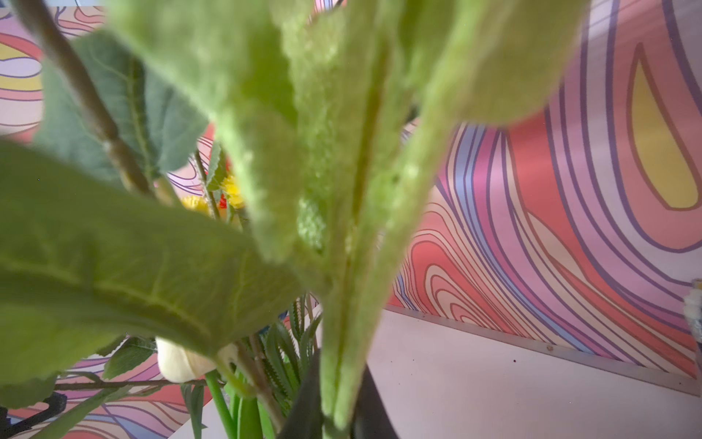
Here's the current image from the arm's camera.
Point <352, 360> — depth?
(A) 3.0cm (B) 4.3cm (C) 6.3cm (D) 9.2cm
C
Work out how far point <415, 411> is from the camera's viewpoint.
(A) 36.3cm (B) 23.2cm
A
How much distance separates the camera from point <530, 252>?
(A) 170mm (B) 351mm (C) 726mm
B
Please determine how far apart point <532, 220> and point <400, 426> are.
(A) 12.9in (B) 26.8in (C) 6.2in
A
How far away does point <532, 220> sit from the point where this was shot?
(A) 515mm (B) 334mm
B
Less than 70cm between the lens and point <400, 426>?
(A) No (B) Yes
B
